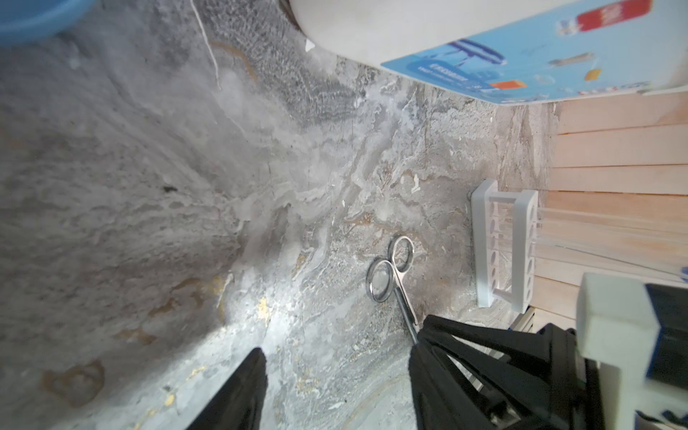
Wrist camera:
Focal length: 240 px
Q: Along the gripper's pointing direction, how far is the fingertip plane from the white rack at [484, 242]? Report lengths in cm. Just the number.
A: 17
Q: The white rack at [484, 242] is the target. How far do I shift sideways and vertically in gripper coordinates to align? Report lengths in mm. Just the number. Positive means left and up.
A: [-174, -57]
